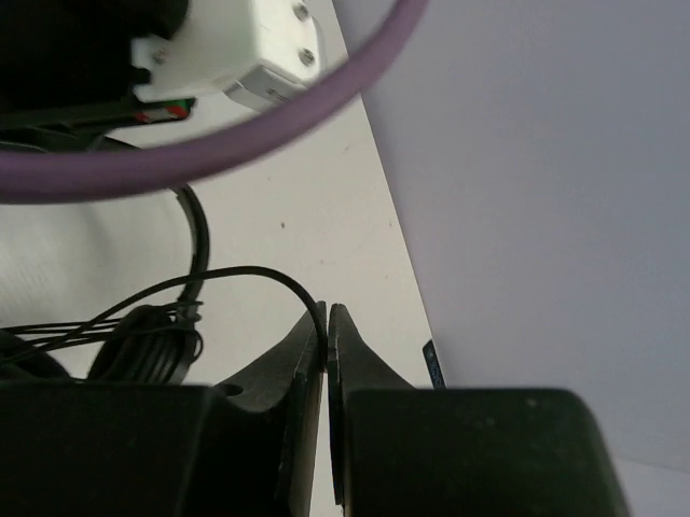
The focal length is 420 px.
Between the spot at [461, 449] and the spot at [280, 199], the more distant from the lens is the spot at [280, 199].
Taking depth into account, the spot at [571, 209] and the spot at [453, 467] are 54.6 cm apart.
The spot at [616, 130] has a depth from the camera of 44.5 cm.
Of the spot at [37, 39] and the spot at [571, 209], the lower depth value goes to the spot at [37, 39].
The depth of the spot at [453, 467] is 3.1 cm.
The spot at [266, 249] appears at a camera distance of 47.8 cm.
